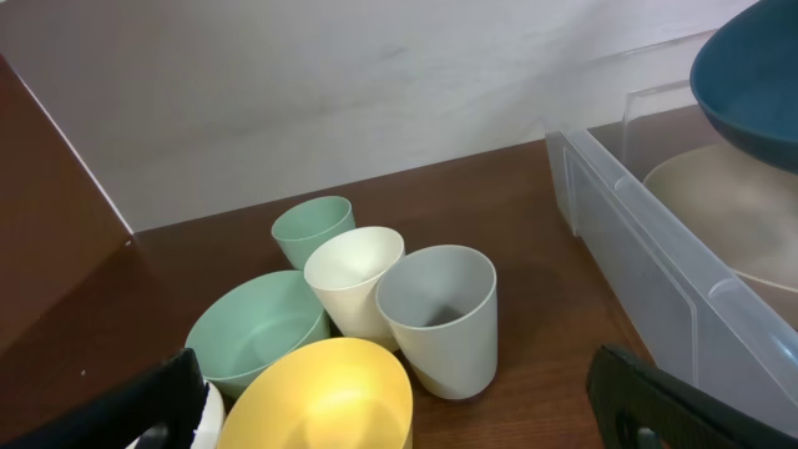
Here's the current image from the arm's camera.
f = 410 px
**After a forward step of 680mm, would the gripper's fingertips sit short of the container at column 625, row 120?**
No.

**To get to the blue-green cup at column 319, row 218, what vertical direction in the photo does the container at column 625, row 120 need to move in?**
Down.

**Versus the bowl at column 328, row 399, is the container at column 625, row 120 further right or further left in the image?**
Right.

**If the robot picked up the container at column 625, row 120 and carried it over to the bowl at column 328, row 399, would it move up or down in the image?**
Down.

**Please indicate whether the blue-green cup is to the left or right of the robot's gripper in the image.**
Left.

